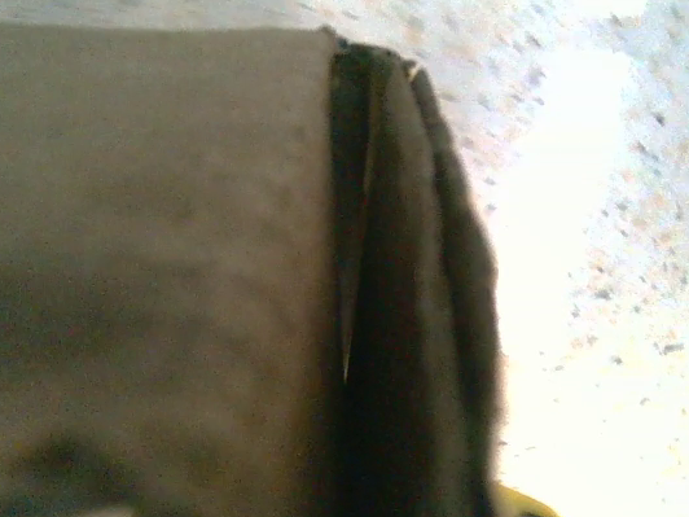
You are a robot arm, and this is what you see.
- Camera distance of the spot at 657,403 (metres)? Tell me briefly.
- 0.155 m, roughly.
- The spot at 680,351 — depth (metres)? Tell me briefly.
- The camera is 0.144 m from the spot at 680,351.
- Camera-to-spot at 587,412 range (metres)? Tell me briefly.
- Its depth is about 0.158 m.
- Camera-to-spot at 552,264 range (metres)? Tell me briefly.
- It's 0.131 m away.
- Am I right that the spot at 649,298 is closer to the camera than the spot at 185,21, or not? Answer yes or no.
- No
